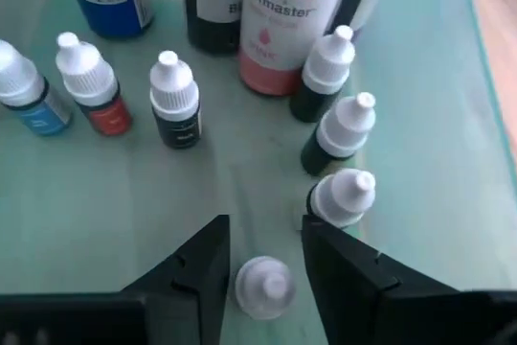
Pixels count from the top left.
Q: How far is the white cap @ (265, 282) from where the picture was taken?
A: The depth is 9.4 centimeters.
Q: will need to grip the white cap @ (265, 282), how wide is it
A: Around 2.0 centimeters across.
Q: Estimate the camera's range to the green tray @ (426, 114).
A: Somewhere near 16.7 centimeters.
